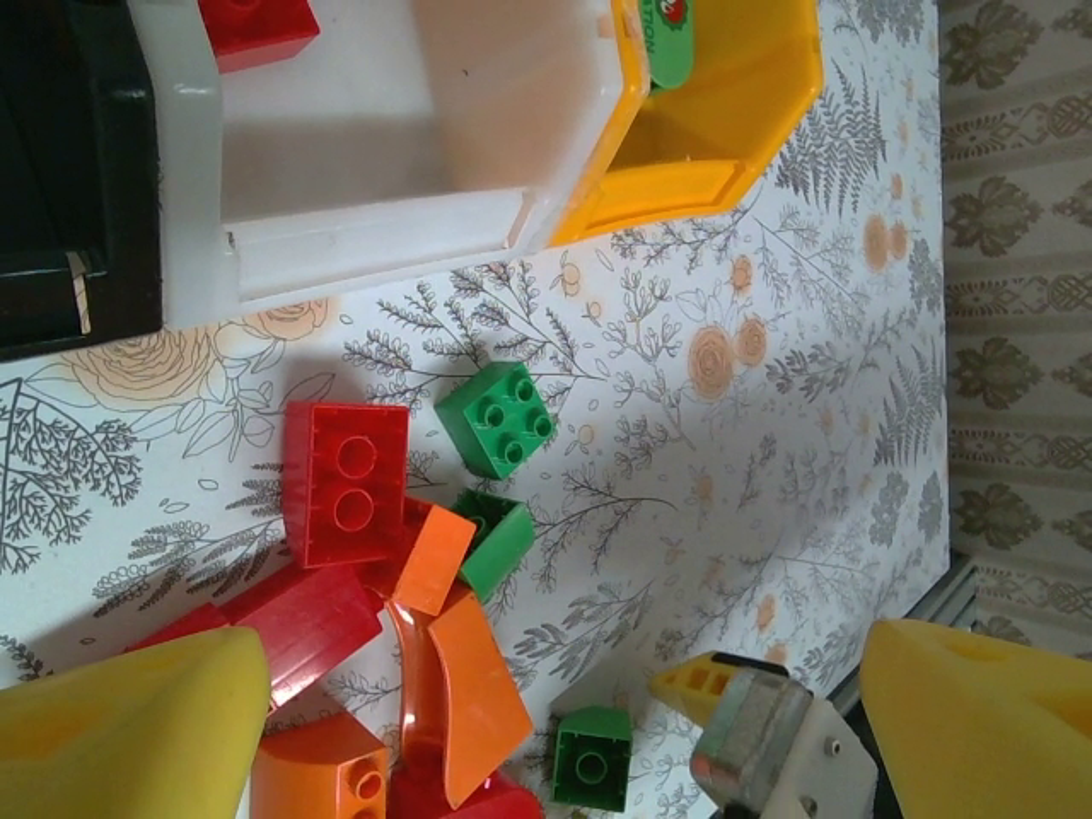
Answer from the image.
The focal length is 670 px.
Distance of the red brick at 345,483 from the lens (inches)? The red brick at 345,483 lies at roughly 8 in from the camera.
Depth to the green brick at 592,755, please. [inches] The distance between the lens and the green brick at 592,755 is 11 in.
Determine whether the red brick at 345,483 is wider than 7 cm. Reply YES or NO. NO.
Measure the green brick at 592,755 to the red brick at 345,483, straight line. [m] The segment joining the green brick at 592,755 and the red brick at 345,483 has a length of 0.17 m.
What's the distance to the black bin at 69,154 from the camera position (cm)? The depth of the black bin at 69,154 is 13 cm.
